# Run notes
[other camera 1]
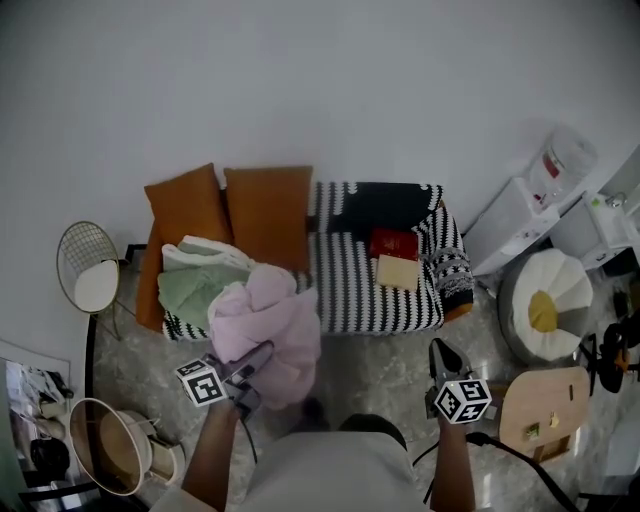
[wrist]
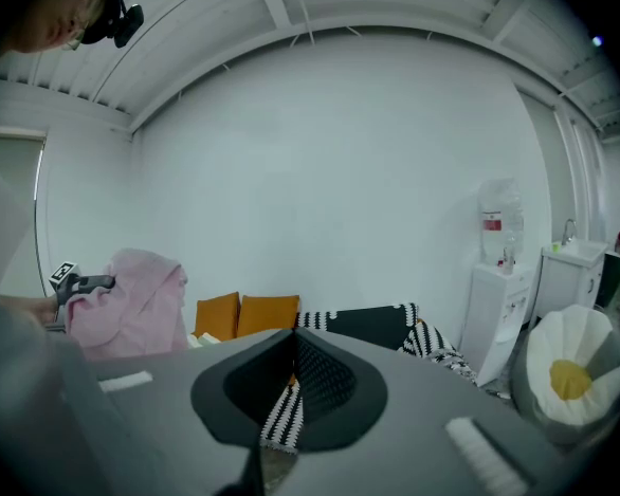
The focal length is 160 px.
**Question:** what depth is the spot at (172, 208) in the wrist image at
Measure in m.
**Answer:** 1.093 meters

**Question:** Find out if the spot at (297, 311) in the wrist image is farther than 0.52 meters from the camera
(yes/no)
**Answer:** Yes

